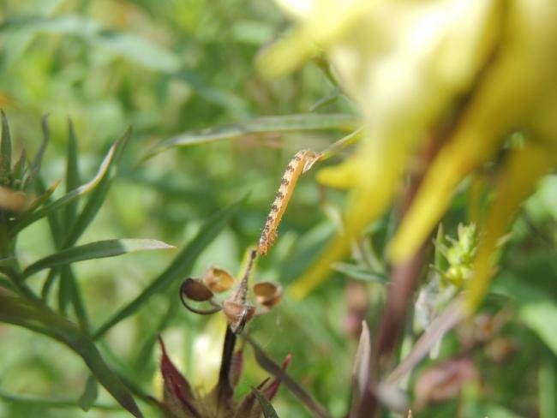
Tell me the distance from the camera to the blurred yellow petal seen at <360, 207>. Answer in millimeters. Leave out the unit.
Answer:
137
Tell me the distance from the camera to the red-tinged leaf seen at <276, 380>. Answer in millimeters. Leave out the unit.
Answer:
194
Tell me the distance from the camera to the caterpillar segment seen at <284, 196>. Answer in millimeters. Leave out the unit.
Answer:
179
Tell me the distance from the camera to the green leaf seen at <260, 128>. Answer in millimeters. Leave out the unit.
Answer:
209
